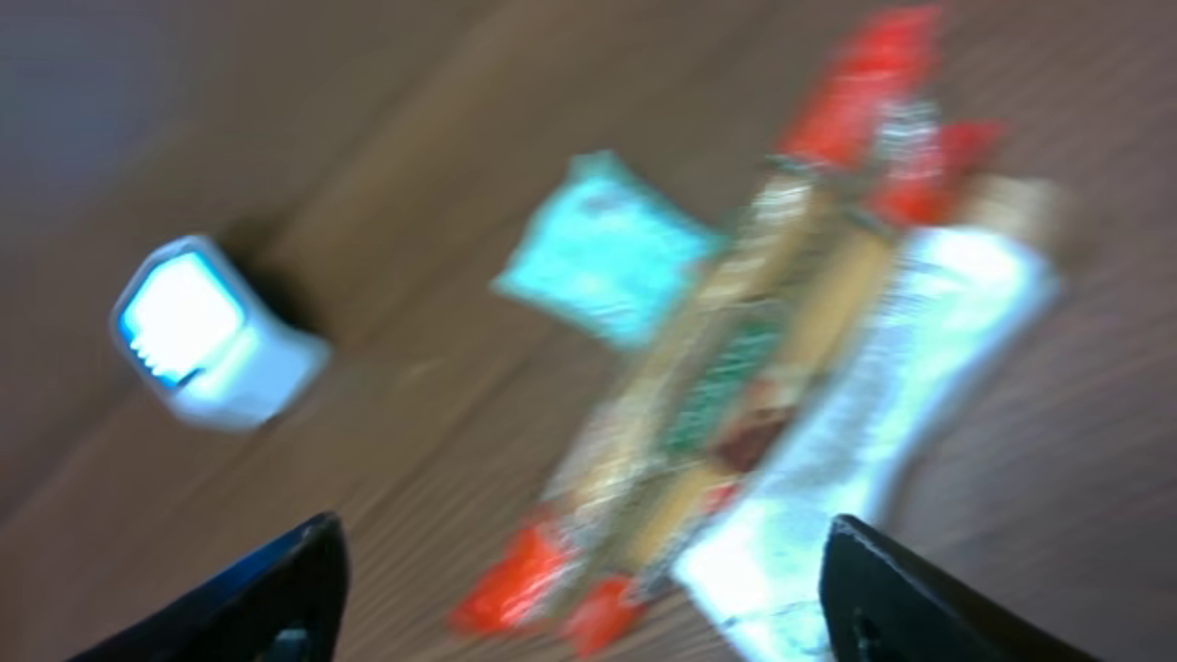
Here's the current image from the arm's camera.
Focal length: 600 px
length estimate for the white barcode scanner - 14.4 cm.
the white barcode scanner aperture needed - 10.0 cm.
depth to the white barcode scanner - 42.0 cm.
